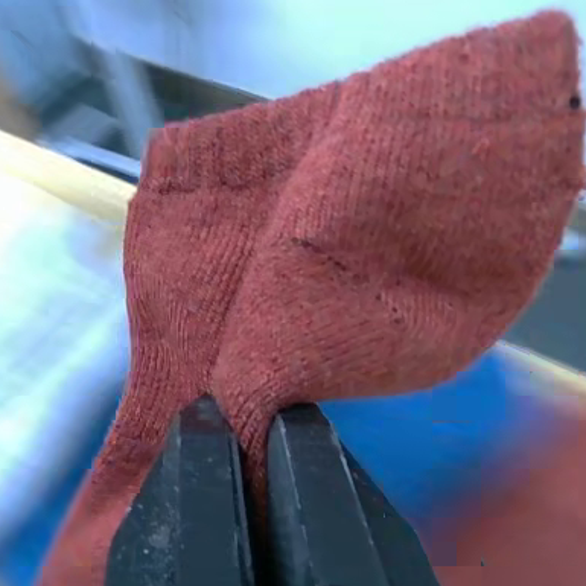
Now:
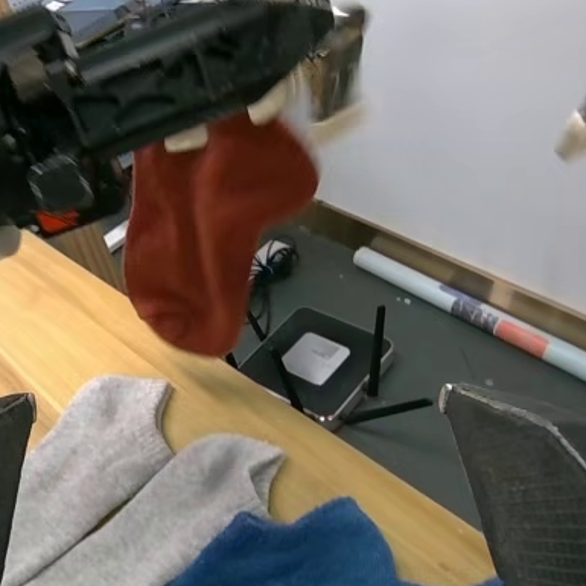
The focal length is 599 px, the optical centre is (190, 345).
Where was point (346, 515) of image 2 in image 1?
hidden
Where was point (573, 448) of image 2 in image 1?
on the gripper
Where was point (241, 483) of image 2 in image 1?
hidden
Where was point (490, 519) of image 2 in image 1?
on the gripper
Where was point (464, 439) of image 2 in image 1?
on the gripper
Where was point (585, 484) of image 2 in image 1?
on the gripper
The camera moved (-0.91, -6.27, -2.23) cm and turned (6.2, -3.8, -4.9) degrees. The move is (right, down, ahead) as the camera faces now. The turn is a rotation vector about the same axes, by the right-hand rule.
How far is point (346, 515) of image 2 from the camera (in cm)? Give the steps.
Match in image 1: hidden, so can't triangulate
Depth ≈ 28.9 cm
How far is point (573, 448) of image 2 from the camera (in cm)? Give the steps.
Match in image 1: it moves with the camera, so can't triangulate
Depth ≈ 7.1 cm
